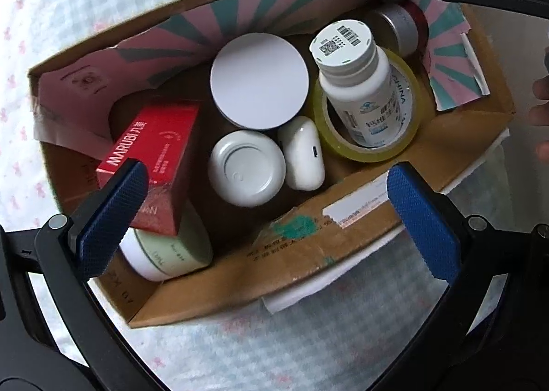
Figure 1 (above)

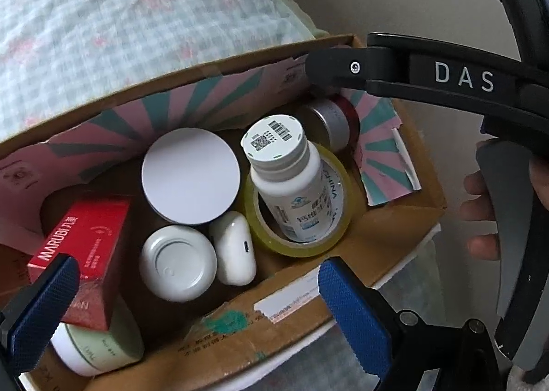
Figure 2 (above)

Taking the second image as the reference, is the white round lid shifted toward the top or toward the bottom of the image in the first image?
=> Toward the top.
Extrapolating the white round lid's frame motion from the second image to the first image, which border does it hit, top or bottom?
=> Top.
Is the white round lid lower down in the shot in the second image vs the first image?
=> Yes.
